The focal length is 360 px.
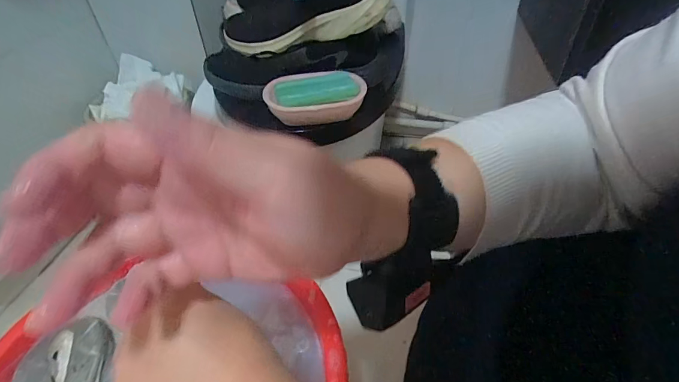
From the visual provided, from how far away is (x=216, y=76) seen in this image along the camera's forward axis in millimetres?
550

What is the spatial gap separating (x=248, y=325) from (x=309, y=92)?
1.243 ft

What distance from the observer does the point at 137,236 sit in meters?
0.159

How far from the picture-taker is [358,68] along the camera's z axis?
56.7 cm

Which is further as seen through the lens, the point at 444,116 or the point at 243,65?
the point at 444,116

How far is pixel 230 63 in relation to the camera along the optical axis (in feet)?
1.766

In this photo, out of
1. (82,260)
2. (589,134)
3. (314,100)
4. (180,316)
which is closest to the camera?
(82,260)

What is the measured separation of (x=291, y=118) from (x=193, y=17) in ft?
2.029

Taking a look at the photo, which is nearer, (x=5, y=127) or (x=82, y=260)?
(x=82, y=260)

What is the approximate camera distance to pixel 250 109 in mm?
566

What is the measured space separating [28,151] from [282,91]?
3.137 ft

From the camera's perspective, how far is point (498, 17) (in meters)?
1.437

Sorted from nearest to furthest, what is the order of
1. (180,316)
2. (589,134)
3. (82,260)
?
1. (82,260)
2. (180,316)
3. (589,134)

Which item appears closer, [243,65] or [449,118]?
[243,65]

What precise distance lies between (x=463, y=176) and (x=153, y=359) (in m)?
0.199

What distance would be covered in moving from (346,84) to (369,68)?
6.9 cm

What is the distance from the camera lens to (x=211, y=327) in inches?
7.80

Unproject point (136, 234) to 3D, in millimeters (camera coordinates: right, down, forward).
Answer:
(-89, 19, 158)

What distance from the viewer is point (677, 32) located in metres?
0.215

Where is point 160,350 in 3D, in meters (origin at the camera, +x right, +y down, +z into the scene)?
(-0.094, 0.083, 0.189)

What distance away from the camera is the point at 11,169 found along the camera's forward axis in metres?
1.021

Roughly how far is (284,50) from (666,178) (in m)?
0.469

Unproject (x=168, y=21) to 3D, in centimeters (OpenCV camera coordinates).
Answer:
(-44.6, -44.0, 93.9)
